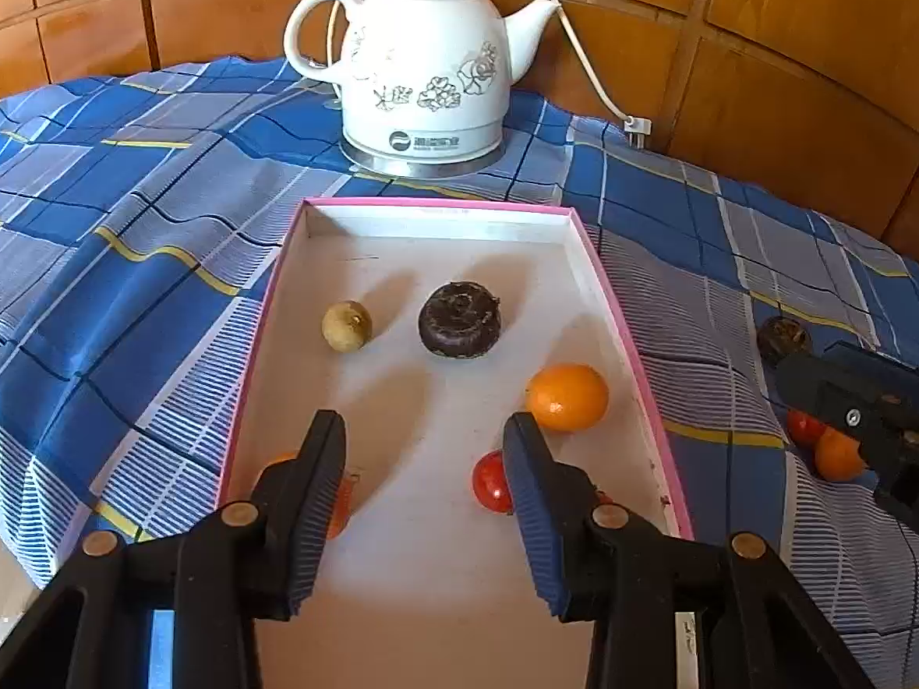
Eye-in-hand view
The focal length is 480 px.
**Quick one: is the small yellow fruit at 345,322 under 4 cm wide? Yes or no?**
yes

**Which one's nearer, the orange fruit at 566,396 or the small yellow fruit at 345,322?**
the orange fruit

**So which is further, the red tomato at 493,491 or the white kettle?**
the white kettle

